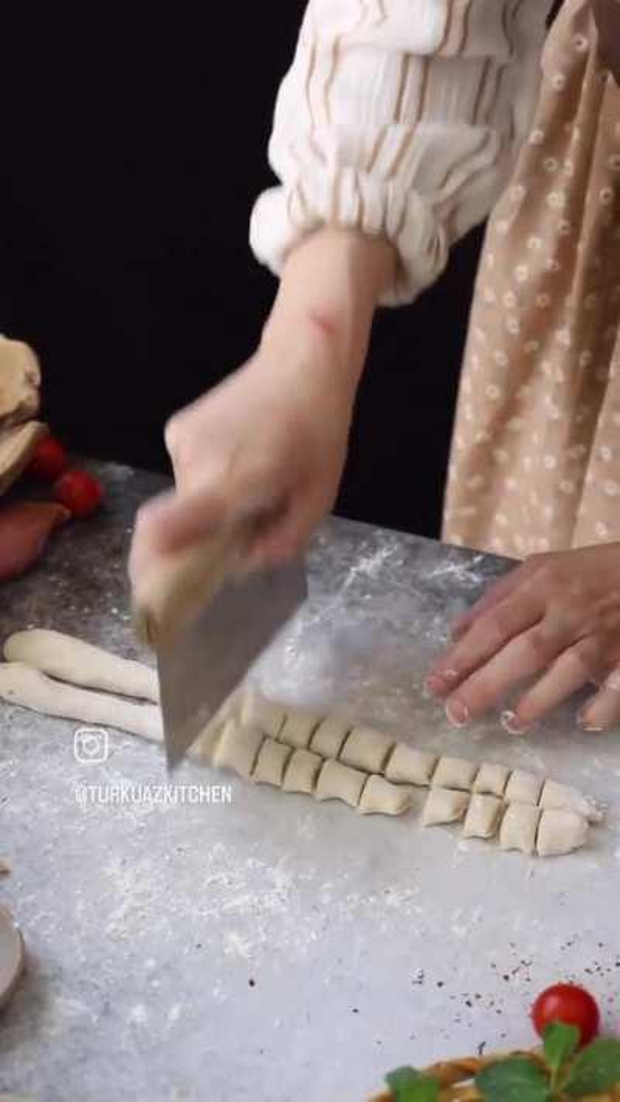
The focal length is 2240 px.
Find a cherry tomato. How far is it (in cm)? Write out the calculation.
Pixel: (566, 1009)
Opposite edges: (535, 1002), (599, 1019)
Size in pixels = √((599 - 535)² + (1019 - 1002)²) = 66 px
Actual size ≈ 2.8 cm
Distance from the camera = focal length · actual size / size in pixels = 2240 · 2.8 / 66 = 95.0 cm
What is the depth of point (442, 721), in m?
1.111
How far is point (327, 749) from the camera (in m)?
1.089
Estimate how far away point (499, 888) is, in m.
1.031
